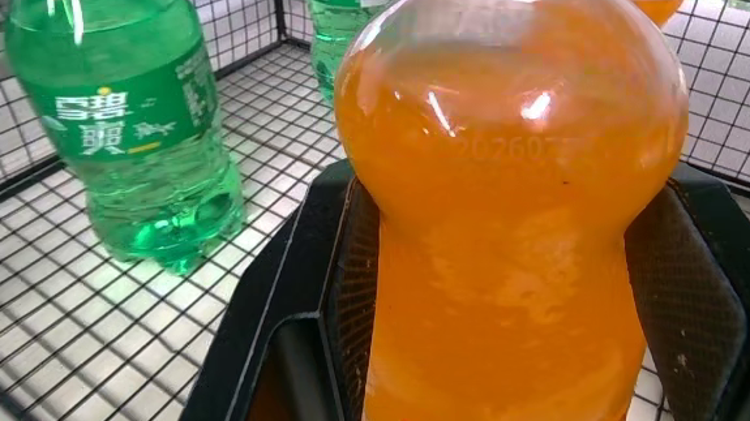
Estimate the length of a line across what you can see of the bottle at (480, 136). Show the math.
Actual size ≈ 5.1 cm
Edge pixels: (341, 136), (685, 136)
Size in pixels = 685 - 341 = 344 px
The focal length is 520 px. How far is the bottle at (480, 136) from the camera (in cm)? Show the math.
Depth = focal length × actual size / size in pixels = 520 × 5.1 / 344 = 7.7 cm
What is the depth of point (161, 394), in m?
0.188
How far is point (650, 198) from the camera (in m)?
0.076
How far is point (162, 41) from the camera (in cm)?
18.4
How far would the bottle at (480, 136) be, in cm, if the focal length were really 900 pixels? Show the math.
Depth = focal length × actual size / size in pixels = 900 × 5.1 / 344 = 13.3 cm
